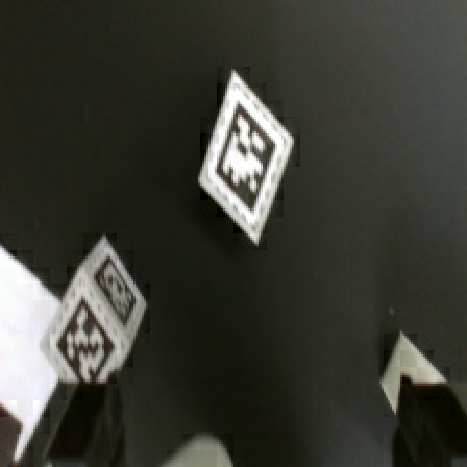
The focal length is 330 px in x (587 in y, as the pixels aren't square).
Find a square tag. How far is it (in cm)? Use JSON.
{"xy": [249, 151], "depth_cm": 14.3}
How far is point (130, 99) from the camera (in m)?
0.168
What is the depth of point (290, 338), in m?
0.186
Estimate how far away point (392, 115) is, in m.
0.170
